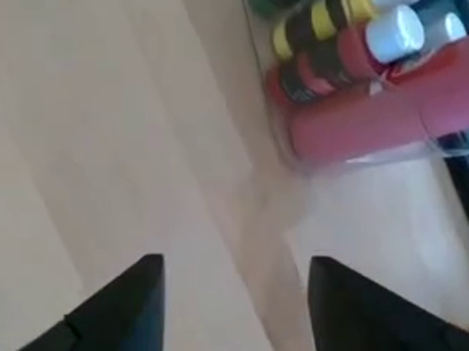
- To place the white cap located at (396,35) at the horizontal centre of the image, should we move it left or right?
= left
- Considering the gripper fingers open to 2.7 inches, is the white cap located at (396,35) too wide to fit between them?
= no
